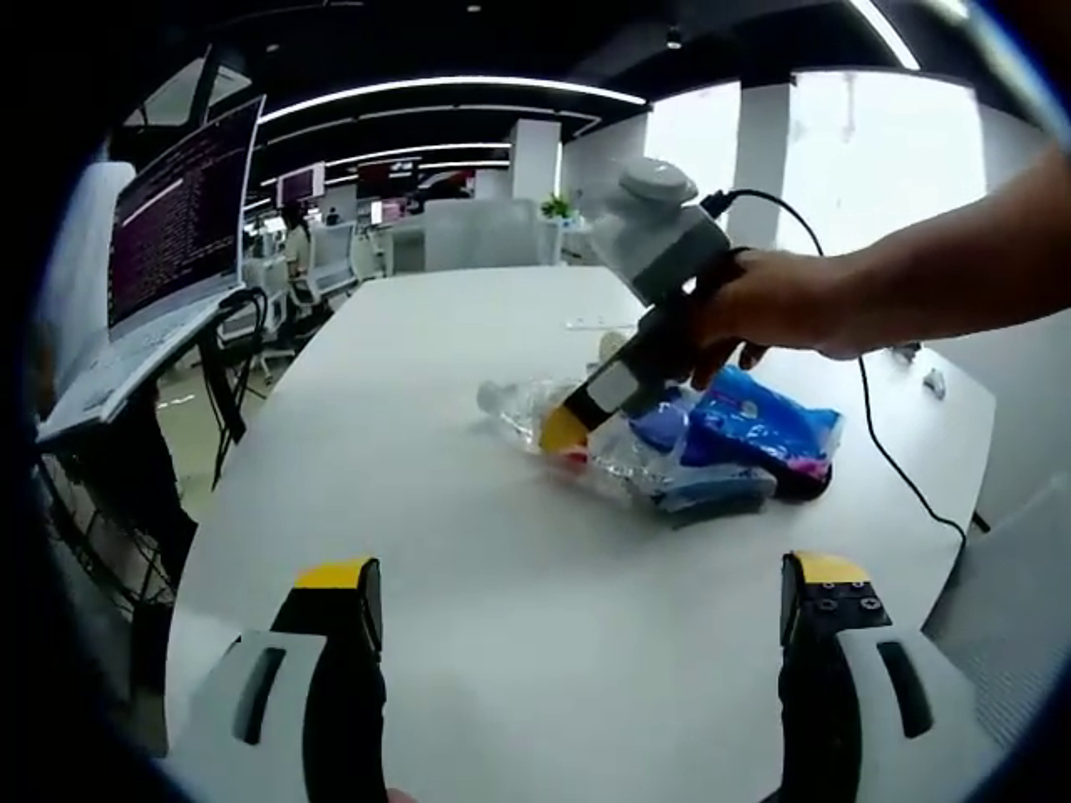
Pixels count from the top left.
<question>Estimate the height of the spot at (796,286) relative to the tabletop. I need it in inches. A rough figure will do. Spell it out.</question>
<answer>seven inches</answer>
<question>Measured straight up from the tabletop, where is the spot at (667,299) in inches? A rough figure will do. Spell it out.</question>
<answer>six inches</answer>
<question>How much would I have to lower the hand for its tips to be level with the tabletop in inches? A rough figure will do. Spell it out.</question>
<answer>three inches</answer>
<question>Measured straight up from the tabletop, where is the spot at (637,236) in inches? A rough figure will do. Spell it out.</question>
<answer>seven inches</answer>
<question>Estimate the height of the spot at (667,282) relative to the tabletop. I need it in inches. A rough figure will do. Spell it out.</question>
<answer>six inches</answer>
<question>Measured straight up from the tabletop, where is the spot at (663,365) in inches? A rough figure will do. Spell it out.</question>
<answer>four inches</answer>
